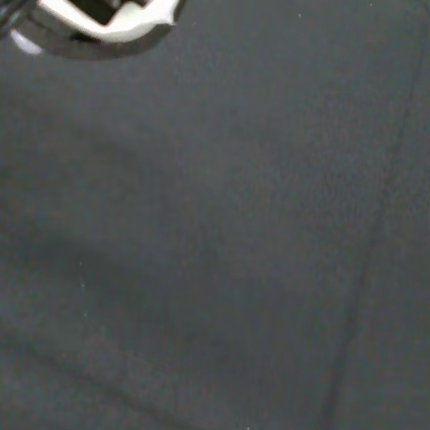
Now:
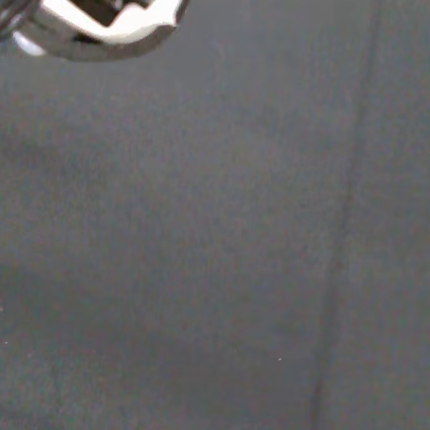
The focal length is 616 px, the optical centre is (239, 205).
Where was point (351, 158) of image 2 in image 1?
[376, 187]
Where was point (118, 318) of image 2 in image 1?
[175, 305]
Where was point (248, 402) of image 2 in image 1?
[273, 389]
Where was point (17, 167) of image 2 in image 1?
[100, 162]
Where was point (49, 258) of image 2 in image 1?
[122, 246]
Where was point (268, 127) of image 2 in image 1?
[309, 151]
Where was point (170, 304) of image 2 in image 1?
[217, 298]
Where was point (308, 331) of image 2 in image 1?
[326, 335]
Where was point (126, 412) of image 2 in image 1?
[177, 385]
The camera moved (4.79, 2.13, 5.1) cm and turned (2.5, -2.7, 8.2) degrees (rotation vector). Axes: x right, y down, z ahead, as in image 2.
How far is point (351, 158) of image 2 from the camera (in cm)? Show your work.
In image 1: (376, 187)
Lens distortion: small
With the camera's turn undone = (376, 187) rotated by (-2.5, 2.7, -8.2) degrees = (404, 192)
Disparity in x = 404 - 351 = 53 px
Pixels from centre = 404 - 239 = 165 px
Depth = (focal length · move right - pixels from centre · move ahead) / disparity = (616 · 4.79 - 165 · 5.1) / 53 = (2950.64 - 841.5) / 53 = 2109.14 / 53 = 39.8 cm
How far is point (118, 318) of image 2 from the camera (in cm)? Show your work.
In image 1: (175, 305)
Lens distortion: small
With the camera's turn undone = (175, 305) rotated by (-2.5, 2.7, -8.2) degrees = (221, 338)
Disparity in x = 221 - 118 = 103 px
Pixels from centre = 221 - 239 = -18 px
Depth = (focal length · move right - pixels from centre · move ahead) / disparity = (616 · 4.79 - (-18) · 5.1) / 103 = (2950.64 - (-91.8)) / 103 = 3042.44 / 103 = 29.5 cm
